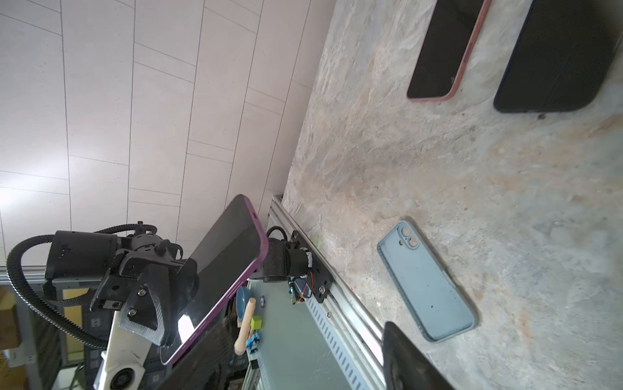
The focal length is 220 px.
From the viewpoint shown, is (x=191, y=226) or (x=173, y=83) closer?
(x=173, y=83)

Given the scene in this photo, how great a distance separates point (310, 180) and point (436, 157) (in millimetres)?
330

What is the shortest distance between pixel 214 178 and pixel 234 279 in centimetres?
57.7

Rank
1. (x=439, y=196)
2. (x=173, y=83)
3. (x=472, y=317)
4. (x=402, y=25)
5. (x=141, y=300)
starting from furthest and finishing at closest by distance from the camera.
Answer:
(x=173, y=83) → (x=402, y=25) → (x=439, y=196) → (x=472, y=317) → (x=141, y=300)

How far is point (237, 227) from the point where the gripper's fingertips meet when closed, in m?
0.114

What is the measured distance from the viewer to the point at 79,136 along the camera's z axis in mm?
519

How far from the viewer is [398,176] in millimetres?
357

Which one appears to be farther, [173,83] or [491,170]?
[173,83]

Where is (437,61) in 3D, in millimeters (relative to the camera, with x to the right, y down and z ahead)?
(194, -197, 308)

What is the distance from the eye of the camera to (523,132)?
0.761ft

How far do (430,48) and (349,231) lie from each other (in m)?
0.304

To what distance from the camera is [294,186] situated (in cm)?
66.2

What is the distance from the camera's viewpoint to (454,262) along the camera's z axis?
0.908ft

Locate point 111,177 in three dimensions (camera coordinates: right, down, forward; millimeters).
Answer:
(-495, -82, 575)

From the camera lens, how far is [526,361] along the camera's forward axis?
0.214m

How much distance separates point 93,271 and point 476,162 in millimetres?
435

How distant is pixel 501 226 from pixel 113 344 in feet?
1.440

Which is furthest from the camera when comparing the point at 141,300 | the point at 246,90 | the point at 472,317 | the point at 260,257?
the point at 246,90

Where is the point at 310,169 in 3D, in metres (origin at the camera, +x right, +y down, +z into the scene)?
(0.027, -0.104, 0.597)

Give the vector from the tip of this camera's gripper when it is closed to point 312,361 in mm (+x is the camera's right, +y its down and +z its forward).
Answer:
(30, 271, 406)

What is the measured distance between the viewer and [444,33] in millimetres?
303

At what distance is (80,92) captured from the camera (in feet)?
1.613

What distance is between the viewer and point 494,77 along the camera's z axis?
0.846 feet

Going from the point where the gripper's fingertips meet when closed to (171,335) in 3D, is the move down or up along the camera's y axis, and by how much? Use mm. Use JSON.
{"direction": "down", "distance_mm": 54}

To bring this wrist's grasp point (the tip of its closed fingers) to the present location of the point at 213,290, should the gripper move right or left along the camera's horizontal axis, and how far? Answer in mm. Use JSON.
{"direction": "left", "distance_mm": 73}

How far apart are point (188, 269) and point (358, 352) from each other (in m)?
0.325
